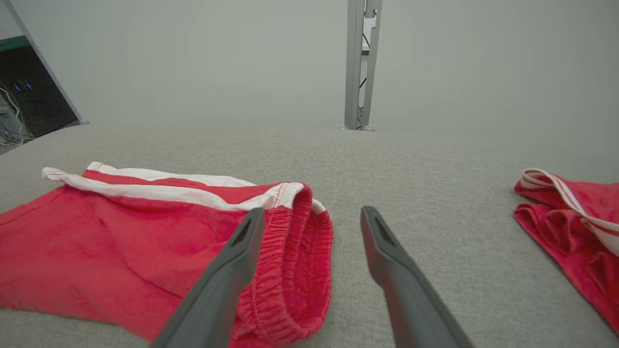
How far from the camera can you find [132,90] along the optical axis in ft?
2.37

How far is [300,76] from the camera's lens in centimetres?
60.3

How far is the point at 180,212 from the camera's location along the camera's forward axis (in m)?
0.20

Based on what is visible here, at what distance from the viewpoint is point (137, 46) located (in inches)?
24.94

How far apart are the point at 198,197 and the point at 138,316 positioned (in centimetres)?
8.8

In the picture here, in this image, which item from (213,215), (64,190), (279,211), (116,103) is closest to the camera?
(279,211)

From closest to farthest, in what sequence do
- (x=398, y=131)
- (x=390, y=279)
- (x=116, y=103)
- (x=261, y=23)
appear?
(x=390, y=279), (x=261, y=23), (x=398, y=131), (x=116, y=103)

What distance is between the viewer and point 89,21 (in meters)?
0.61

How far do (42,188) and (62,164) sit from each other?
0.08 metres

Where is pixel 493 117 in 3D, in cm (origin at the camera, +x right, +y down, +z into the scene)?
(44.2, -14.1, 55.1)

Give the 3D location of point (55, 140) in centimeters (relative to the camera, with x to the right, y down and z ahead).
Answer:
(-48.7, -7.0, 43.8)

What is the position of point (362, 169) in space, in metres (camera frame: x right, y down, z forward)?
(0.062, -0.007, 0.268)

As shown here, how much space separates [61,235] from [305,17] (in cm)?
56.0

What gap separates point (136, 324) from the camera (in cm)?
13.6

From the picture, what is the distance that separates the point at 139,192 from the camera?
8.47 inches

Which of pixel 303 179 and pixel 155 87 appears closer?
pixel 303 179

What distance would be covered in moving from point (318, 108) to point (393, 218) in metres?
0.49

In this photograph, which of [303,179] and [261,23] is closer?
[303,179]

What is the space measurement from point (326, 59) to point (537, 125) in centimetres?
52.0

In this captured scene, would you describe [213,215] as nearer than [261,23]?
Yes

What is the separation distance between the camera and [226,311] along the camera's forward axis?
0.214 ft

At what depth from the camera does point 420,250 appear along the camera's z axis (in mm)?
181

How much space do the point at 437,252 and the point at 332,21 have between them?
0.53 metres
